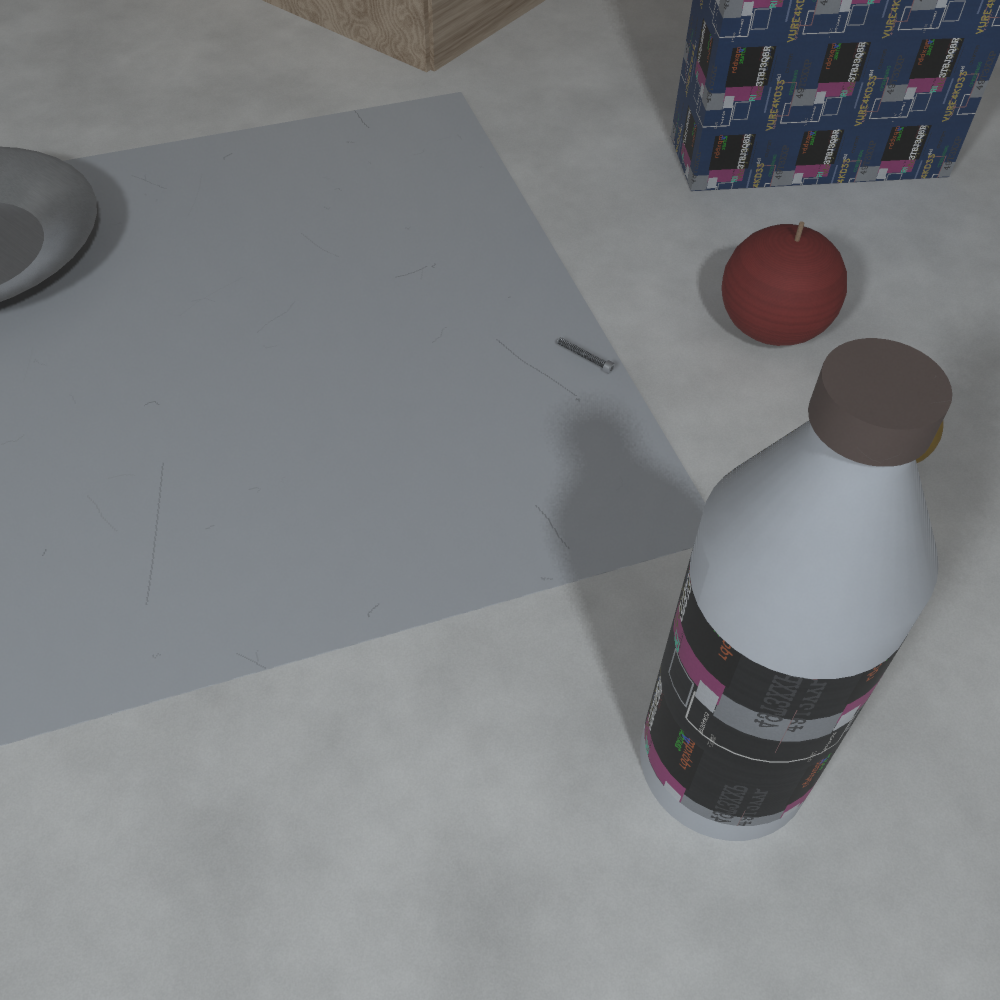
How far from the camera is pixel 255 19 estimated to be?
755mm

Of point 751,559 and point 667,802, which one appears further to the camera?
point 667,802

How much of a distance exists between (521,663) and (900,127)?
0.409 meters

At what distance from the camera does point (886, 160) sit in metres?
0.632

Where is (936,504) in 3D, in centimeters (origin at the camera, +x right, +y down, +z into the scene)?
(20.3, 0.2, 48.7)

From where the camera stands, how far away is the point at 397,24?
70.3cm

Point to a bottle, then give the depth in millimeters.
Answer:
[797,596], 271 millimeters

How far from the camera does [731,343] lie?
0.552m

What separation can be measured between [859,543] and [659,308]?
1.077 ft

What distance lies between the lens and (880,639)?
0.909 ft

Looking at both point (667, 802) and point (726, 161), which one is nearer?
point (667, 802)

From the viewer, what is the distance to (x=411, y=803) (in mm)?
394

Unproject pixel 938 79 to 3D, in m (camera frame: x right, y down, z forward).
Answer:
(0.249, -0.238, 0.593)

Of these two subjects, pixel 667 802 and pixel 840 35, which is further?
pixel 840 35

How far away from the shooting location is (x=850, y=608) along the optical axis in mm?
269

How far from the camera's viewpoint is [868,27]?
563 mm

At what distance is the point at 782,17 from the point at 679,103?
99 millimetres

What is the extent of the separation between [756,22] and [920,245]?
159mm
